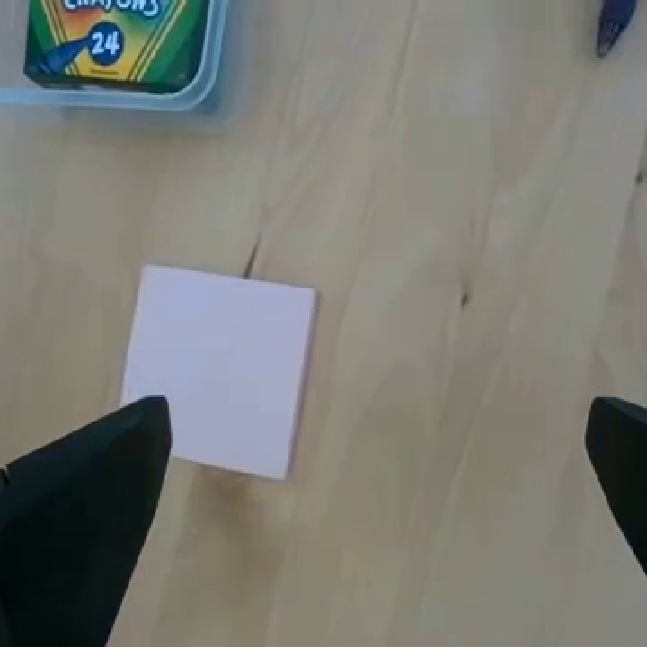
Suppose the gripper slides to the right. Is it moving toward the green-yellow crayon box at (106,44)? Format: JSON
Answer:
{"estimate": false}
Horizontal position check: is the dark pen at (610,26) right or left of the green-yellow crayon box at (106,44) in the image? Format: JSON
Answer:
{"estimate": "right"}
